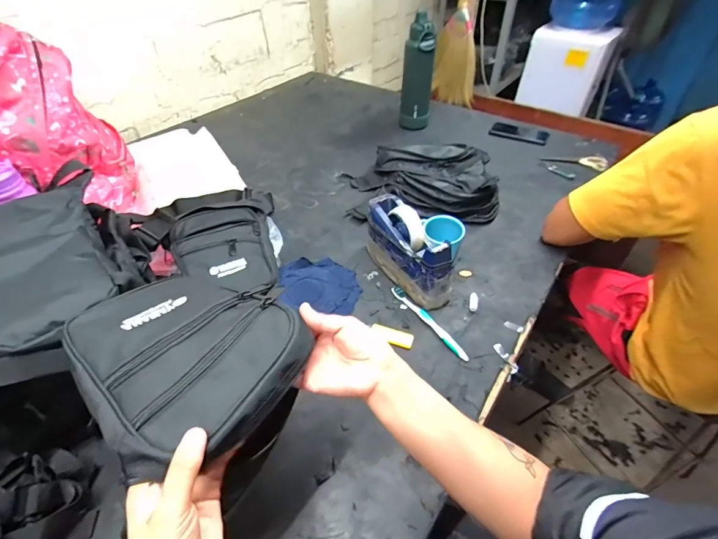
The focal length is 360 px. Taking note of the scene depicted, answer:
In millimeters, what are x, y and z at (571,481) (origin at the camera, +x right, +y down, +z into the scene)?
(187, 187, 316)

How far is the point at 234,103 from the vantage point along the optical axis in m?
1.344

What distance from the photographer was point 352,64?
161.2 cm

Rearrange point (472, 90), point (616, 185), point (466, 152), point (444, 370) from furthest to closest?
point (472, 90)
point (466, 152)
point (616, 185)
point (444, 370)

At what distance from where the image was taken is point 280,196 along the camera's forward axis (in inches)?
34.80

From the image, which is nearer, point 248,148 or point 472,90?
point 248,148

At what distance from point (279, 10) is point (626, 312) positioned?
4.878 feet

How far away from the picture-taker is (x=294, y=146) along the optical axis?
3.443 feet

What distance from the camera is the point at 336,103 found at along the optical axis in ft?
4.325

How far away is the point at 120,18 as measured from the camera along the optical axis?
0.981m

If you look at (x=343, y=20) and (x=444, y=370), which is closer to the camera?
(x=444, y=370)

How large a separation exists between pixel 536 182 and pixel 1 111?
1.134m

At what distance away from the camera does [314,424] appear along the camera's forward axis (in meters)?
0.480

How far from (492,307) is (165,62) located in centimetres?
119.3

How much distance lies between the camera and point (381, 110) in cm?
123.2

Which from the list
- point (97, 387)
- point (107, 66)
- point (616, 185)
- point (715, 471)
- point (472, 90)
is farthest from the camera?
point (472, 90)

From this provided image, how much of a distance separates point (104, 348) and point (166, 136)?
0.895 m

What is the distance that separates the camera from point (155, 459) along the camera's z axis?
10.40 inches

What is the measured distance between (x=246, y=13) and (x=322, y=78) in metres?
0.366

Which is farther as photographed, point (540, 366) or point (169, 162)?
point (540, 366)

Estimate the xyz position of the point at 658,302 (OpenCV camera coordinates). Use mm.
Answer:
(592, 66, 709)

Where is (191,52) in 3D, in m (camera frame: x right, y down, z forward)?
(-0.542, -0.699, 1.160)

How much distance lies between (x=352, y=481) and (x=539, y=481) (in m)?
0.215
